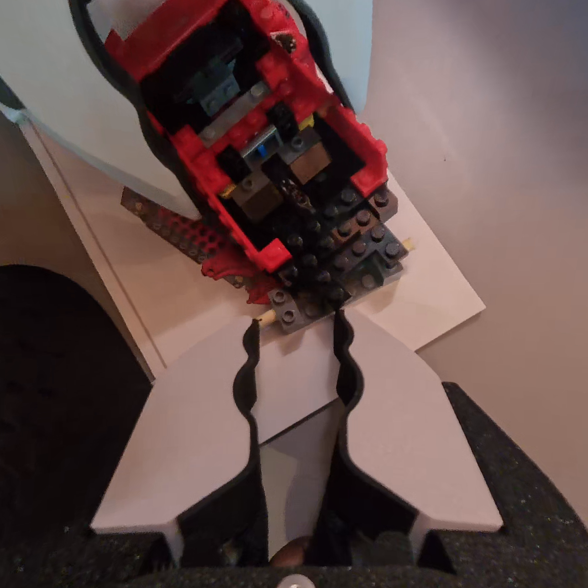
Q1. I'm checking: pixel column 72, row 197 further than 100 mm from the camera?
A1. Yes

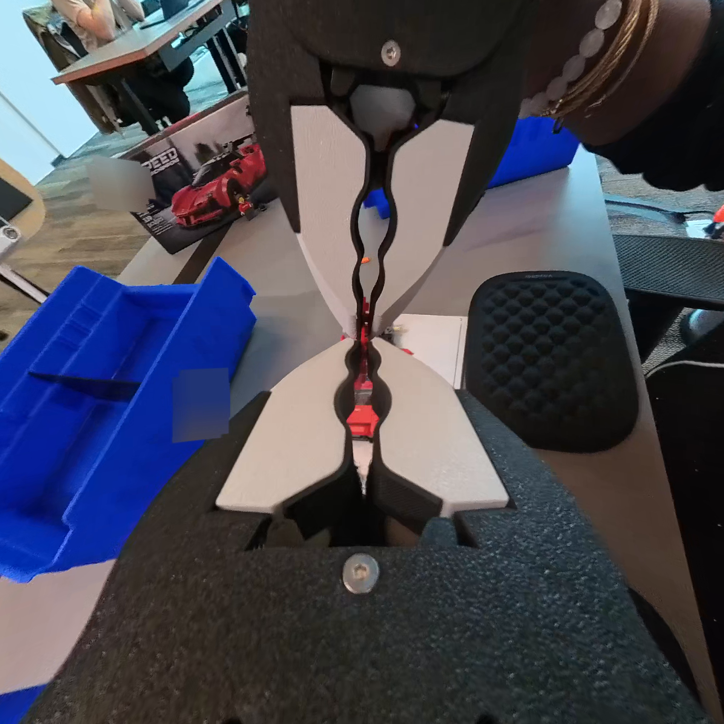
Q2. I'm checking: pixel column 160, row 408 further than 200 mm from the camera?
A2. Yes

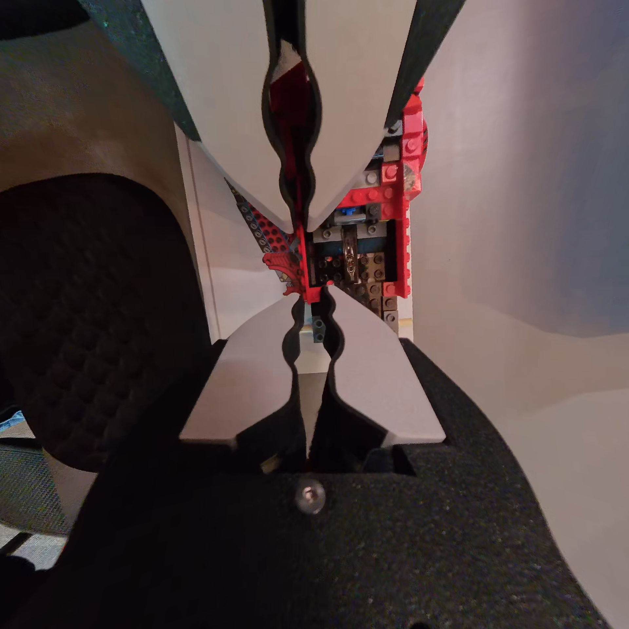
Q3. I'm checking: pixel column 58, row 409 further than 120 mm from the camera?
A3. Yes

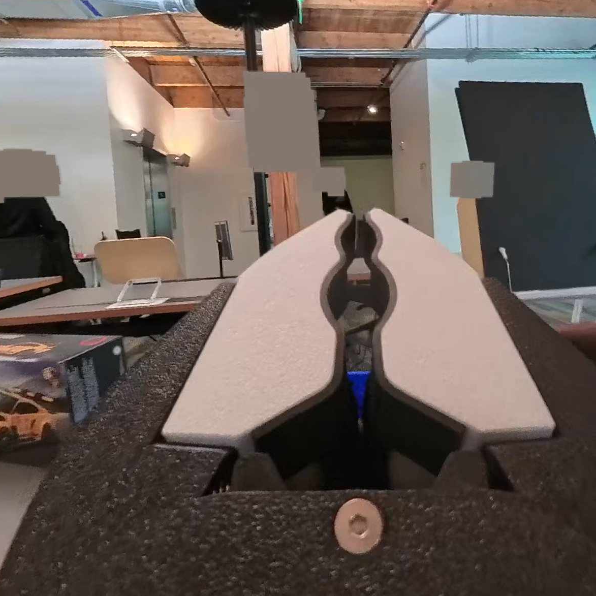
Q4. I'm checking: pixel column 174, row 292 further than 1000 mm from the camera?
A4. Yes

